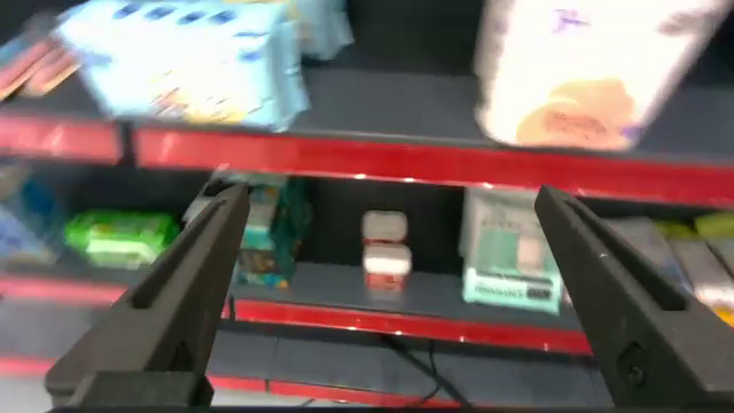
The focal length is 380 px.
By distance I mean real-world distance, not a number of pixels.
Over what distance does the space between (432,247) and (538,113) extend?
0.457 meters

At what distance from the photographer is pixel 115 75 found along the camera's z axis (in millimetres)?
361

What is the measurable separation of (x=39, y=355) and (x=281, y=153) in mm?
1002

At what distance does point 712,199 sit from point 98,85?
636 millimetres

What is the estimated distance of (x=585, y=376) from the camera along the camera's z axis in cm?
98.4

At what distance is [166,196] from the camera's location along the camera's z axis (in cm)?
87.5

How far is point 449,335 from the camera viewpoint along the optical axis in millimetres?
693

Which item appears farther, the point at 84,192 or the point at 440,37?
the point at 84,192

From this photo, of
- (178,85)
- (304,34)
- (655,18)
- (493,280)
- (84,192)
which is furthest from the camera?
(84,192)

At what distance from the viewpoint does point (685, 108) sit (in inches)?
16.13

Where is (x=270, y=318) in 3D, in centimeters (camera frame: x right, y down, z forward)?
(-17.9, 19.5, 70.2)

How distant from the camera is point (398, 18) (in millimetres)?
557

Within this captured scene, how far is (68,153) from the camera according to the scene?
0.424 meters

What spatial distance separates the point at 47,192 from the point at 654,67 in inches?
36.53

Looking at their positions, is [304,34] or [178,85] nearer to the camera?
[178,85]

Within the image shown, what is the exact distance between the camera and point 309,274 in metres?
0.733

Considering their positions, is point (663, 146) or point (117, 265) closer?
point (663, 146)

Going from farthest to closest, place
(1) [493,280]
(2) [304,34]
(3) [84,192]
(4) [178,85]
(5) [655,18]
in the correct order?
(3) [84,192] → (1) [493,280] → (2) [304,34] → (4) [178,85] → (5) [655,18]

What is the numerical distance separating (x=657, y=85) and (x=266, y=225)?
50.2 centimetres

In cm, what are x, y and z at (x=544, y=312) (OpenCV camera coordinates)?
(33.2, 18.3, 69.4)

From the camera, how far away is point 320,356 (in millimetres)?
974

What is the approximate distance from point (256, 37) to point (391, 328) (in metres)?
0.538

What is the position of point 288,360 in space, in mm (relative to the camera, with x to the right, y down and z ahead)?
(-199, 377, 963)
